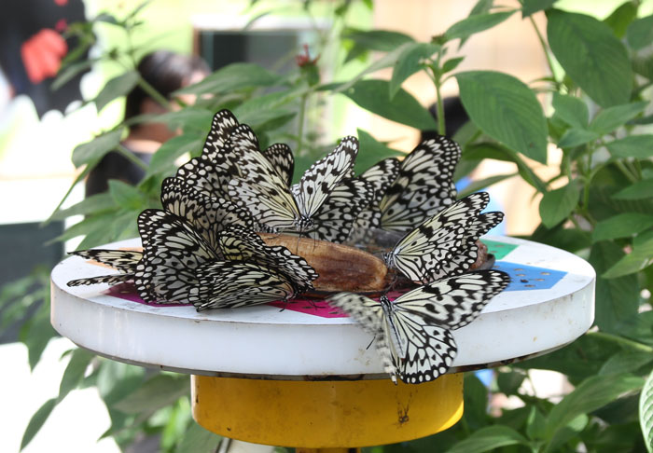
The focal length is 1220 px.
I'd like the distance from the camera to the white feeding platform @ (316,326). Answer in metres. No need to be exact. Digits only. 0.64
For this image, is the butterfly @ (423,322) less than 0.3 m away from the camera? nope
